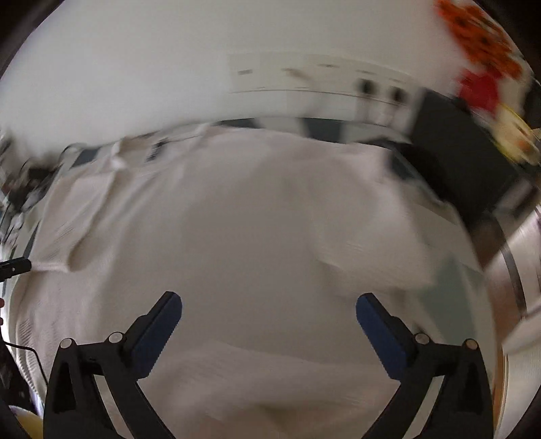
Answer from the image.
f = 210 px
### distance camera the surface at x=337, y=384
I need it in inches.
5.5

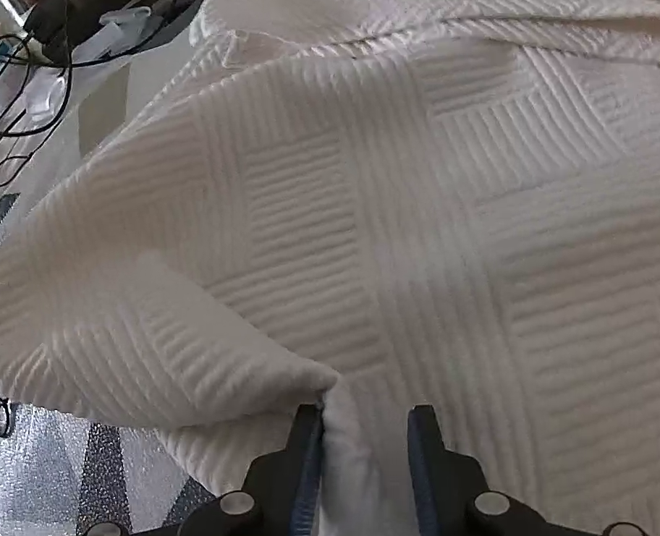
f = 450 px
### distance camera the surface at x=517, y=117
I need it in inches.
6.0

